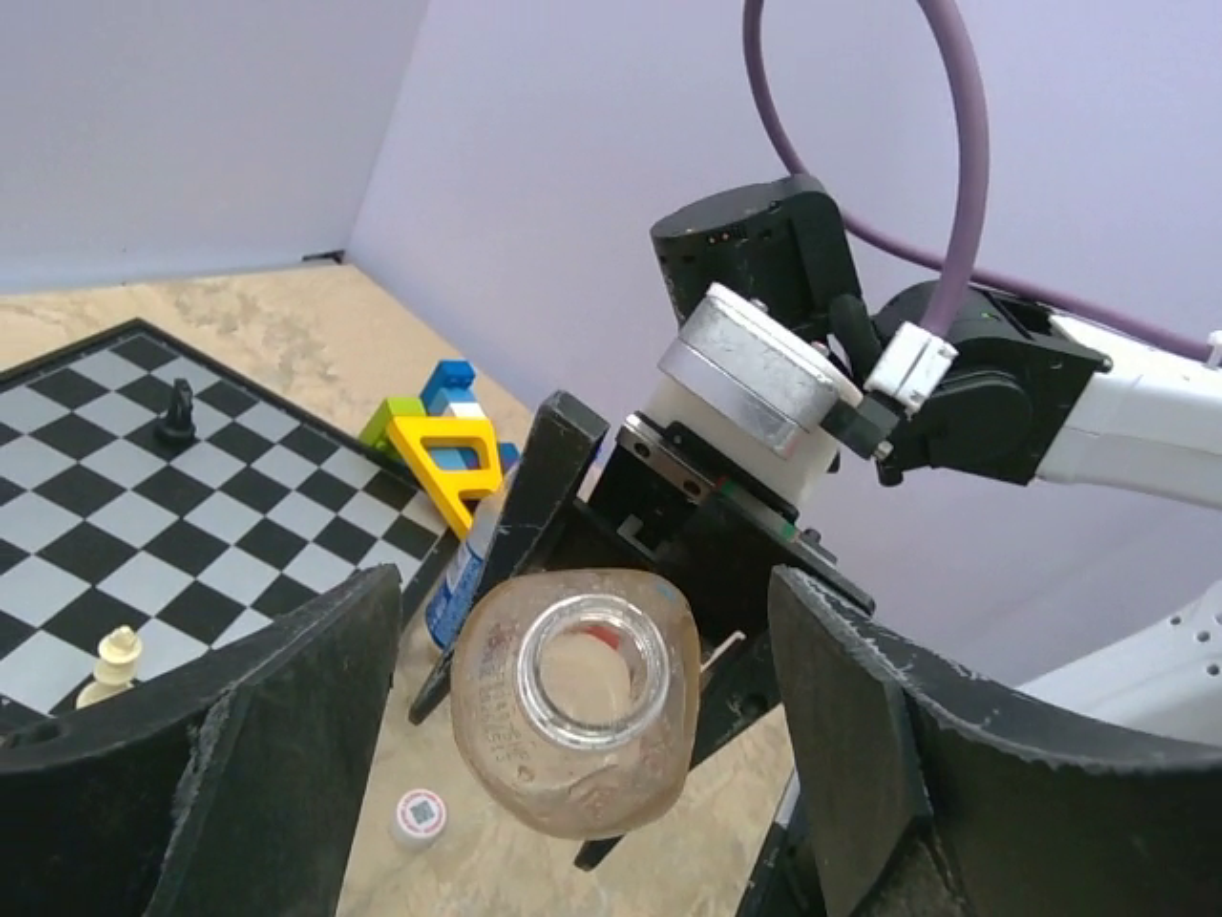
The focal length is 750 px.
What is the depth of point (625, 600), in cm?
16.2
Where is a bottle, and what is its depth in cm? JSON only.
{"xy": [575, 677], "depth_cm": 15.6}
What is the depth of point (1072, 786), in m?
0.05
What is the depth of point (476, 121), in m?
0.79
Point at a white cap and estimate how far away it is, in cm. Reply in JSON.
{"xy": [417, 822], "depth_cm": 41.0}
